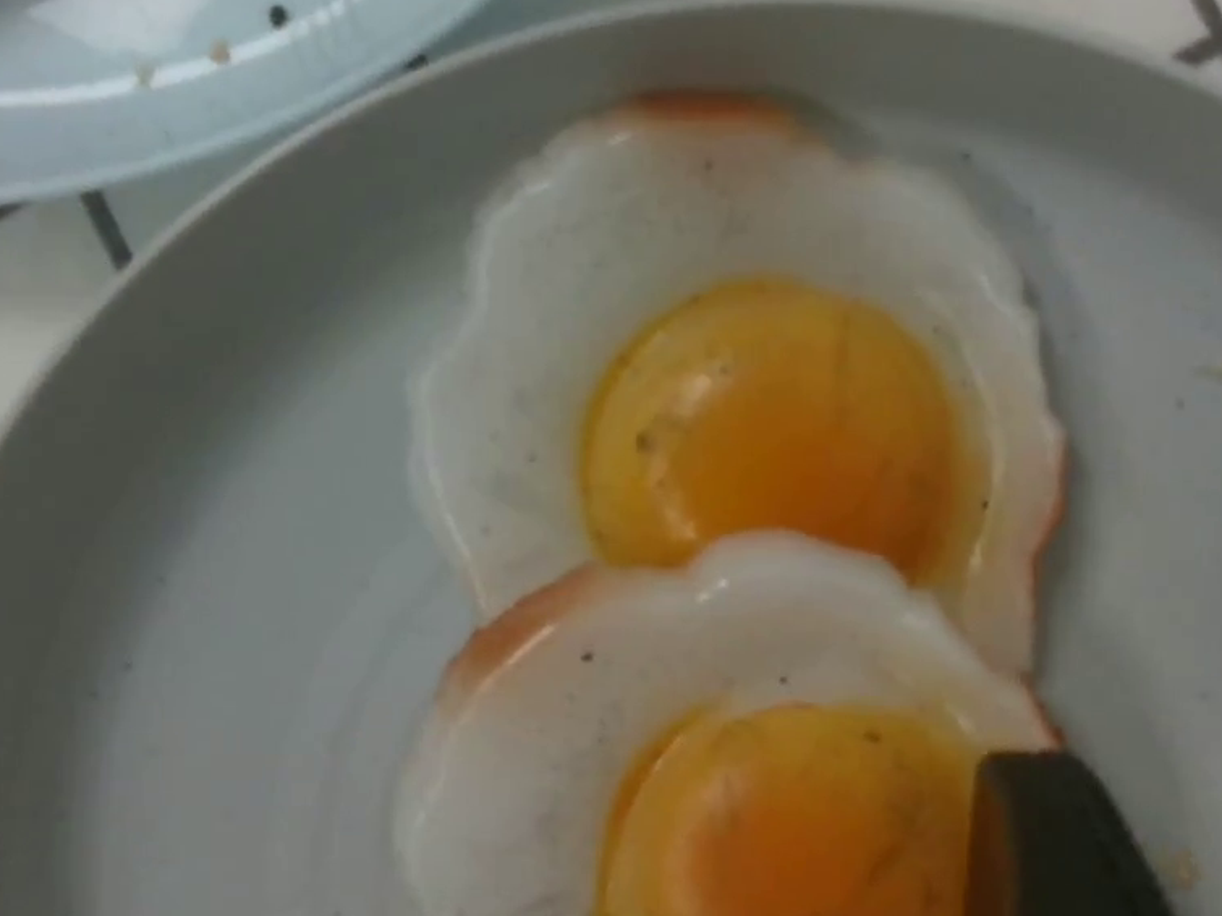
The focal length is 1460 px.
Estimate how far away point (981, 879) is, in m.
0.100
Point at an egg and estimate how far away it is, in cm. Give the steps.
Position in the image: (732, 363)
Opposite edges: (444, 340), (1046, 402)
Size in pixels = sqrt((1046 - 444)**2 + (402 - 340)**2) = 605 px
Real size ~ 6.5 cm
Distance from the camera = focal length * real size / size in pixels = 1460 * 6.5 / 605 = 15.7 cm
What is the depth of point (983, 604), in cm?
15.8
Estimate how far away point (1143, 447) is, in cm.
16.1
